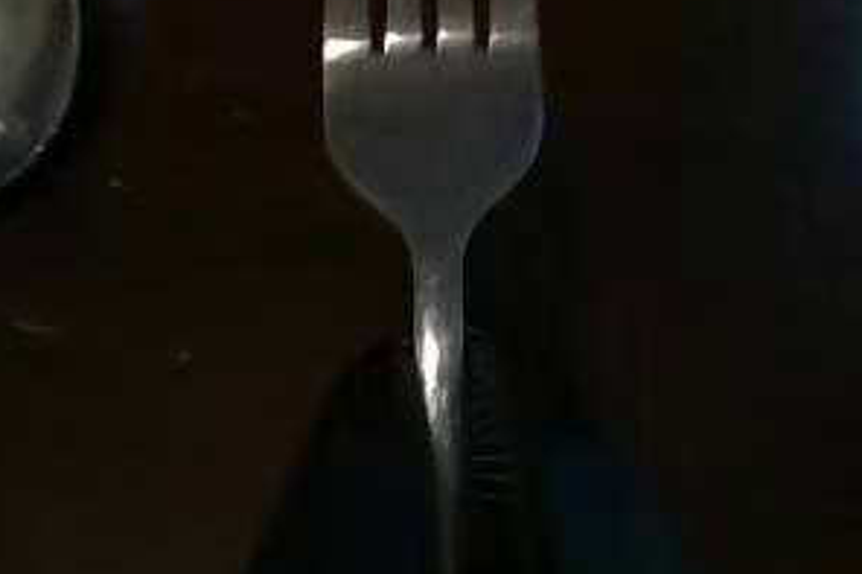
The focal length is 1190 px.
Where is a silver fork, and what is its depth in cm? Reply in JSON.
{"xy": [429, 115], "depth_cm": 12.0}
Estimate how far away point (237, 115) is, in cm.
15.7
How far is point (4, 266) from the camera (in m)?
0.148
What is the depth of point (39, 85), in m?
0.156
